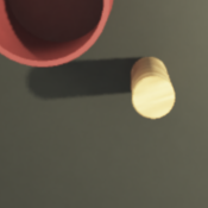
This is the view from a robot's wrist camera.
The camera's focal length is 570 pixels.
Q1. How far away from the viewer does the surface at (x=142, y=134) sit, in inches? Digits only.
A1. 16.5

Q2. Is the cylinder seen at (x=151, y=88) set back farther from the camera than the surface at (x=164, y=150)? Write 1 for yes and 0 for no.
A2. 0

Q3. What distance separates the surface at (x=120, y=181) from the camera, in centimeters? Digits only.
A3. 42.8

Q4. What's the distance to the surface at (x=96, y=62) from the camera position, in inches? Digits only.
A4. 16.1

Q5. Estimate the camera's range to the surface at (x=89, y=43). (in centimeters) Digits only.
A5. 31.8

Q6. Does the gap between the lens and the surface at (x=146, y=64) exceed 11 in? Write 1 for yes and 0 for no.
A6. 1

